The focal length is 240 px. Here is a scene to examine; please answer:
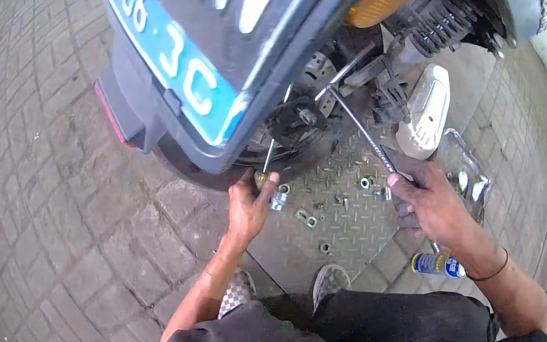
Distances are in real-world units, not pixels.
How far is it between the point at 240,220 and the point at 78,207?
1.641ft

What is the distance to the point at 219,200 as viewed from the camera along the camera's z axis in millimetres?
574

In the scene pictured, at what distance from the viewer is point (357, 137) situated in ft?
2.188

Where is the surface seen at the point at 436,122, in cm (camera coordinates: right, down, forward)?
(53.2, -15.4, 63.8)

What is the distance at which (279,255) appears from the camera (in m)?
0.569

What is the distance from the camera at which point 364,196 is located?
2.107ft

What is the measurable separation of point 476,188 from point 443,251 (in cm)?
80.1

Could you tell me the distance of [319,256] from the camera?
584 millimetres

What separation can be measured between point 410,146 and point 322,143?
33.3 centimetres

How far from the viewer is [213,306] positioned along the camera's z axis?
1.166 feet

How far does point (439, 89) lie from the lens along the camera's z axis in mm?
687

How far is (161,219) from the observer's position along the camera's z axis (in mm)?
542

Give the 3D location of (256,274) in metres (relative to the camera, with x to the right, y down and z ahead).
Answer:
(-0.042, 0.254, 0.550)

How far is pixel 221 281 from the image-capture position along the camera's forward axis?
0.363m

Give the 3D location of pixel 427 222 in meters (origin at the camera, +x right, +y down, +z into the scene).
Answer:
(0.157, 0.054, 0.203)
